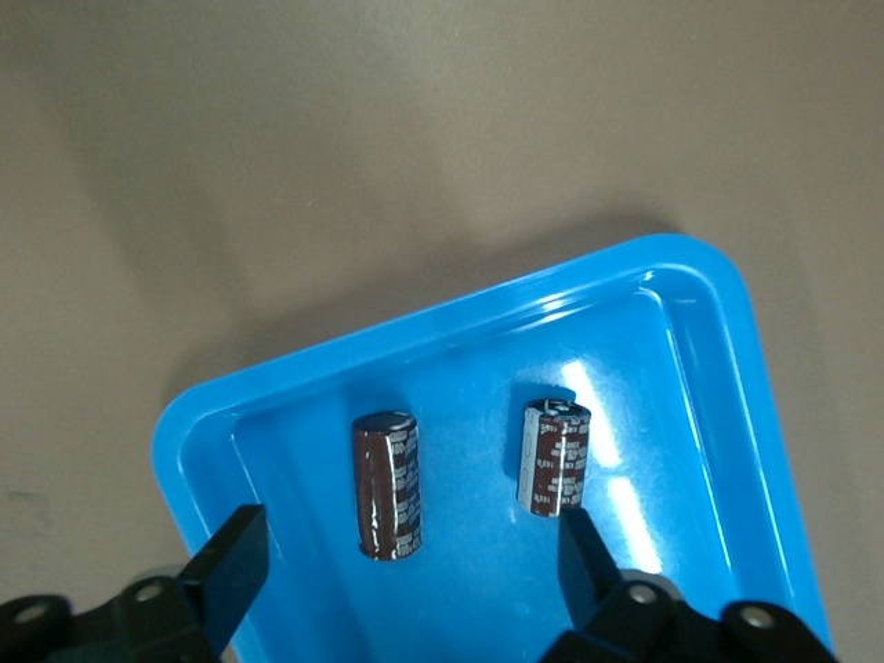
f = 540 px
Would cropping away the left half of this picture keep the part of the tray near (637, 330) in view?
yes

The tray near (637, 330) never gets reached by a sideways scan starting at the image centre if the scan goes which way, right or left?
left

